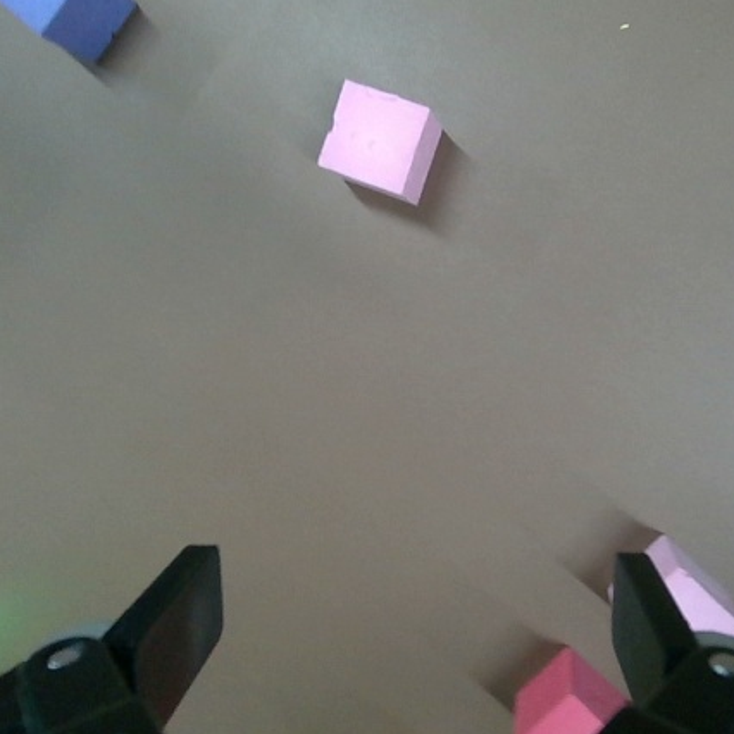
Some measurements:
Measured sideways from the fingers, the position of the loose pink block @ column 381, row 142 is 4 cm to the left.
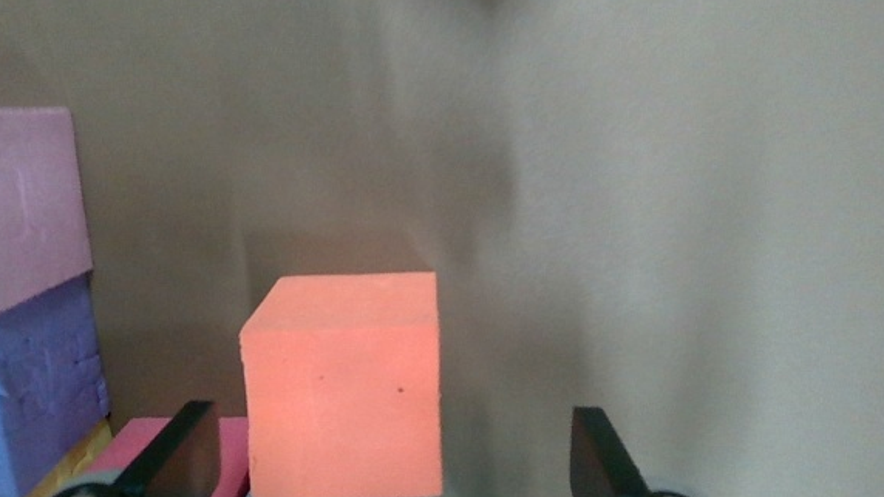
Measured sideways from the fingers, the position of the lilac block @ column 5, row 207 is 13 cm to the left.
